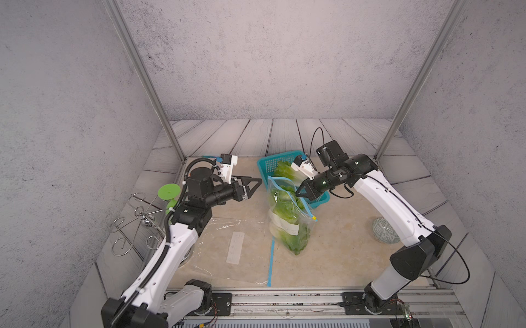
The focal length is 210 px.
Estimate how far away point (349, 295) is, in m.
0.757
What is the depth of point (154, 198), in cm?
70.9
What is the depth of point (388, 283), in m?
0.577
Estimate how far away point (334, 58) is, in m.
0.862
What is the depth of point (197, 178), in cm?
53.4
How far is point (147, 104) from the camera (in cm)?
93.9
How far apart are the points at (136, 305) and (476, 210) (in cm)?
98.4
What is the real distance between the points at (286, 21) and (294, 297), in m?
1.026
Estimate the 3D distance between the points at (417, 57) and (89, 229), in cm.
134.5
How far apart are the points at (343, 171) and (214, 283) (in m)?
0.651
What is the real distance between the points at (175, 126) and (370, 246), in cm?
112.2
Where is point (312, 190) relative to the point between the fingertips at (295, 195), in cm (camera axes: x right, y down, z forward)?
4.0, -2.5, -9.6
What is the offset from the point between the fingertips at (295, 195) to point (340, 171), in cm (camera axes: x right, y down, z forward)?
9.1, -8.3, -20.0
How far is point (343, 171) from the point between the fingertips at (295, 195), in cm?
24.6
